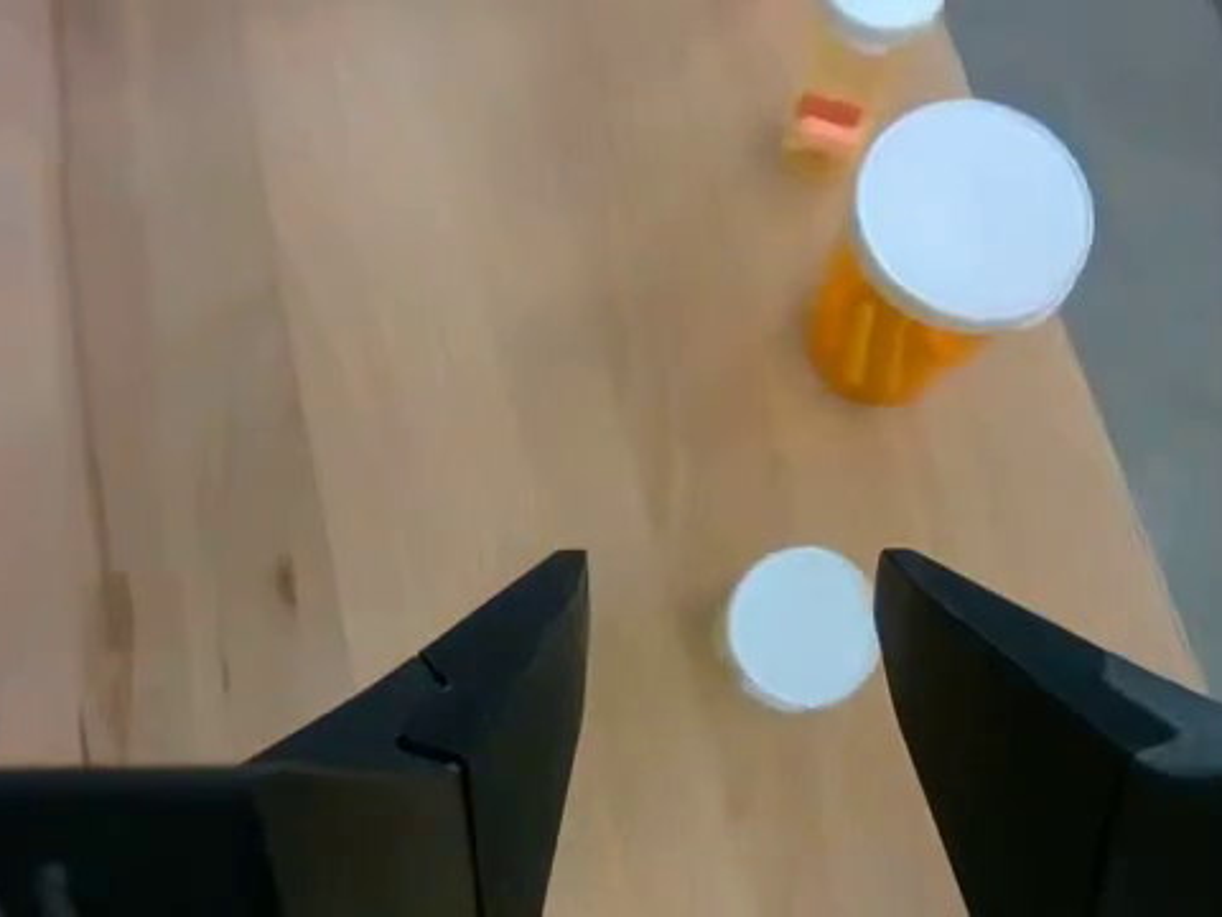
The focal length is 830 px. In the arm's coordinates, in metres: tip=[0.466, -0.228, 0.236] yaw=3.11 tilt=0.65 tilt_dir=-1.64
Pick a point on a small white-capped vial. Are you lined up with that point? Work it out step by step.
Small white-capped vial: at (800, 627)
Spot straight below the gripper: (711, 634)
Gap right in the picture ≈ 0.019 m
Gap up in the picture ≈ 0.001 m
Picture right, in the arm's axes = (cos(yaw), sin(yaw)) = (cos(3.11), sin(3.11)) = (-1.000, 0.032)
Picture up, in the arm's axes = (-sin(yaw), cos(yaw)) = (-0.032, -1.000)
Move = gap right × picture right + gap up × picture up = 0.019 × (-1.000, 0.032) + 0.001 × (-0.032, -1.000) = (-0.019, 0.000) m
Target = tip + move = (0.466, -0.228) + (-0.019, 0.000) = (0.447, -0.228) m
Distance to move = √((-0.019)² + 0.000²) = 0.019 m
Lined up (within 0.02 m)? 0.019 < 0.02, so yes
